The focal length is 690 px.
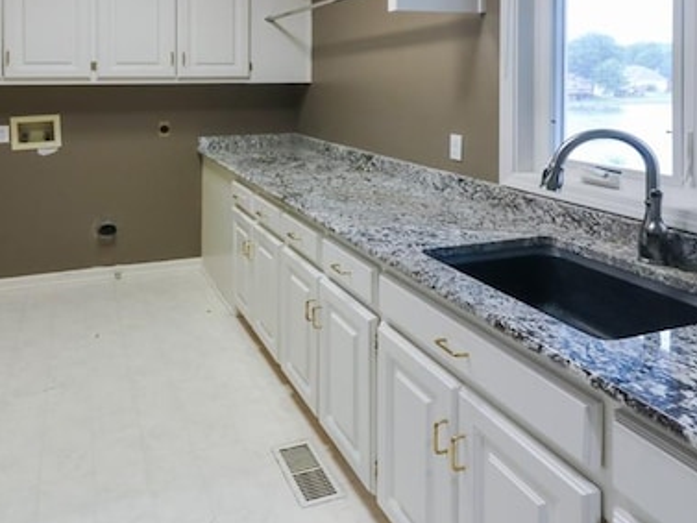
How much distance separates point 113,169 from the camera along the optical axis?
4.55m

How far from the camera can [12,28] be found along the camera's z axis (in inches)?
152

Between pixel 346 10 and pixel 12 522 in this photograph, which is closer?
pixel 12 522

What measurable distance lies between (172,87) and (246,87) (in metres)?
0.51

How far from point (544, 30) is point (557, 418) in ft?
5.56

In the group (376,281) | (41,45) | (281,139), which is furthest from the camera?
(281,139)

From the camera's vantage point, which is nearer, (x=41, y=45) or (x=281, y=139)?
(x=41, y=45)

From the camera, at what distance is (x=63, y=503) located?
215 centimetres

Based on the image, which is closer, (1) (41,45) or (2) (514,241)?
(2) (514,241)

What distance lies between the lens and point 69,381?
3060 millimetres

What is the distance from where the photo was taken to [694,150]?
1.91m

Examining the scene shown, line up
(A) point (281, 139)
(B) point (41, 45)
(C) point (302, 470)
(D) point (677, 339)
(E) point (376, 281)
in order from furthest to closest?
(A) point (281, 139) → (B) point (41, 45) → (C) point (302, 470) → (E) point (376, 281) → (D) point (677, 339)

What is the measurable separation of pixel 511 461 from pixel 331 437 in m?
1.11

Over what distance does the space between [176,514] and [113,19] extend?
3128mm

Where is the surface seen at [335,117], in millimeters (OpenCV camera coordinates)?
(-85, -881, 4203)

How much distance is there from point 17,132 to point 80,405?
2.27m

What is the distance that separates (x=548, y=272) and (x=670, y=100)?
1.92 ft

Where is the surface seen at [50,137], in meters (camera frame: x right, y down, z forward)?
(-1.95, -0.81, 4.36)

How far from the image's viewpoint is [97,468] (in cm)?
237

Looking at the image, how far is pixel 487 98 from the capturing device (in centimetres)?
267

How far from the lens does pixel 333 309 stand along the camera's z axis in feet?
7.48

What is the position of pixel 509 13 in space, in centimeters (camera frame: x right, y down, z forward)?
(57, -89, 251)

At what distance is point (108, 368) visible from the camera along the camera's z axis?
3.21 meters
